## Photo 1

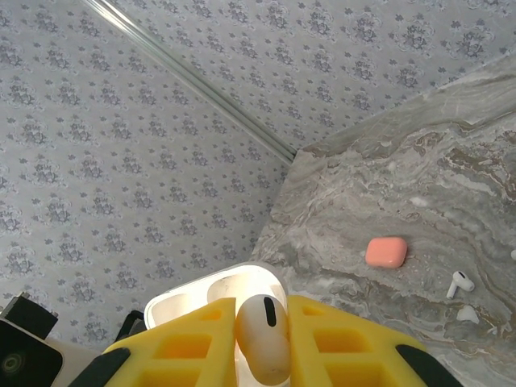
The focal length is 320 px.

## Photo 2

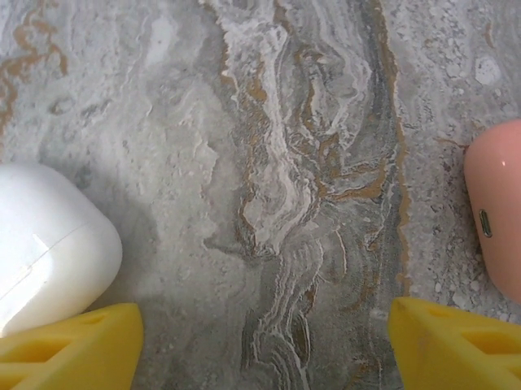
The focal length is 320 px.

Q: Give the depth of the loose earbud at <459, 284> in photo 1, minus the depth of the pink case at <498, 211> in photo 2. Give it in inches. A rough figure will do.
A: 10 inches
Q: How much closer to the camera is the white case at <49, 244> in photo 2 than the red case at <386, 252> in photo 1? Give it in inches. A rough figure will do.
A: 14 inches
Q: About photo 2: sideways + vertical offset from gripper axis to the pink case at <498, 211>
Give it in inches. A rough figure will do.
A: right: 3 inches, up: 1 inch
